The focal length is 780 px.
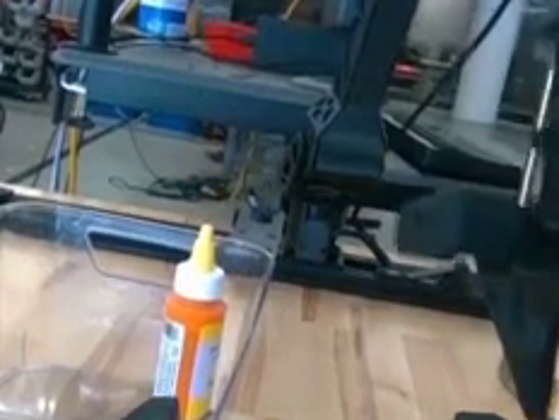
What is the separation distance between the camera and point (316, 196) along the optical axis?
0.731 metres

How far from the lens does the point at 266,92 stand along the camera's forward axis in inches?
30.65

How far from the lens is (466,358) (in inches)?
19.67

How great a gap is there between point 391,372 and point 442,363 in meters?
0.043

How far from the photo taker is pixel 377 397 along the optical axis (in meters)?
0.426

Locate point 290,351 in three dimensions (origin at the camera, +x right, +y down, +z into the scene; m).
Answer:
(0.006, 0.083, 0.453)

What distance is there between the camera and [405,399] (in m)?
0.430

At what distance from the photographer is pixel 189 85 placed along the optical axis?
775 millimetres

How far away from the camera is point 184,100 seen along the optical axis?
2.552ft

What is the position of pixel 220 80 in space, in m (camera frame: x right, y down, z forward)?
(-0.059, -0.124, 0.780)

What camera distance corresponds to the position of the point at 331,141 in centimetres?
69.4
